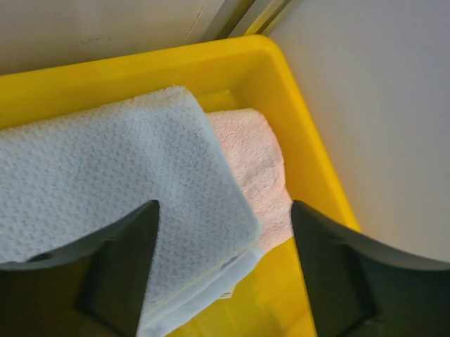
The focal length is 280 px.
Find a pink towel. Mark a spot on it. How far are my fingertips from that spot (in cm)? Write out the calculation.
Where the fingertips would meet: at (224, 207), depth: about 14.9 cm
Pink towel: at (247, 140), depth: about 20.2 cm
Forward = object depth - fingertip depth = 20.2 - 14.9 = 5.3 cm
Right of the fingertips: about 1.6 cm
Down from the fingertips: about -4.2 cm
Straight-line distance = sqrt(forward^2 + right^2 + down^2) = sqrt(5.3^2 + 1.6^2 + (-4.2)^2) = 6.9 cm
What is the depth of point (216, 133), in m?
0.195
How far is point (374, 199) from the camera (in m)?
0.206
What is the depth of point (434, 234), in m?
0.181
